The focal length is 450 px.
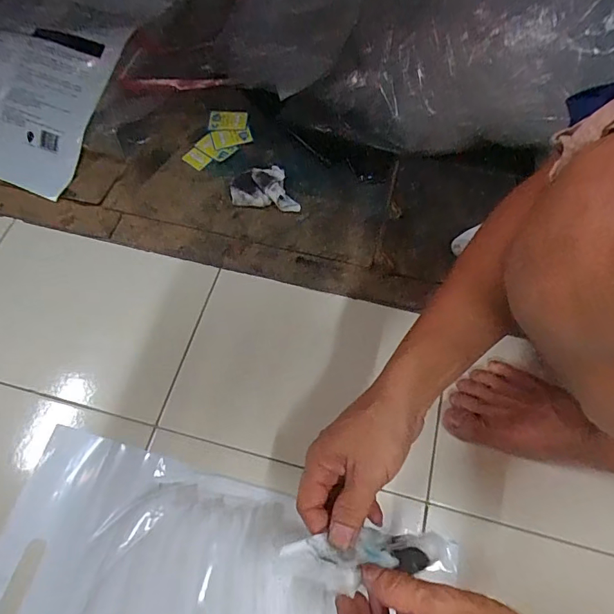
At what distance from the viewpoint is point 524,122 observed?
0.543 meters

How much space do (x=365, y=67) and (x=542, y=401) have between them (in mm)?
506

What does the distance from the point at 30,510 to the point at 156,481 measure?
0.433 feet

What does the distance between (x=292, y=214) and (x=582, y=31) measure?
0.380m

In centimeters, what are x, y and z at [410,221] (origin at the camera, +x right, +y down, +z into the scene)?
(14.2, -11.7, 61.5)

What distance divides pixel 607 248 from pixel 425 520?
0.370m

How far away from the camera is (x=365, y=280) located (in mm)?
581

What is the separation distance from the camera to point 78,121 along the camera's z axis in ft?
2.163

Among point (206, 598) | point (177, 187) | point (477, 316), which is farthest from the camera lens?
point (177, 187)

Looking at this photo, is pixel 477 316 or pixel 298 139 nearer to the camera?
pixel 477 316

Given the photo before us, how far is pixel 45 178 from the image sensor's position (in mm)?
657

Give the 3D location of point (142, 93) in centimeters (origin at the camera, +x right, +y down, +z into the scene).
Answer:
(-25.2, -32.7, 69.2)

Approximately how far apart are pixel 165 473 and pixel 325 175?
440 millimetres

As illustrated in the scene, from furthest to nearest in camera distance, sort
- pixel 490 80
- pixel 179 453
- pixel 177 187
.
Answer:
pixel 177 187
pixel 490 80
pixel 179 453

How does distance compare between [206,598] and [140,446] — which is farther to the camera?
[140,446]

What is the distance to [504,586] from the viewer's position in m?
0.439

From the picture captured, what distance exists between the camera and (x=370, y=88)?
62.9 cm

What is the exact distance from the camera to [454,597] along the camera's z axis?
27.3 cm

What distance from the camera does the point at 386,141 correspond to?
646 mm

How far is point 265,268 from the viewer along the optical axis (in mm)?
591

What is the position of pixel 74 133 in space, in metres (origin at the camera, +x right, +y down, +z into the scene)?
(-0.339, -0.253, 0.659)

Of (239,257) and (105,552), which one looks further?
(239,257)

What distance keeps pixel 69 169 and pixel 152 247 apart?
0.185 m
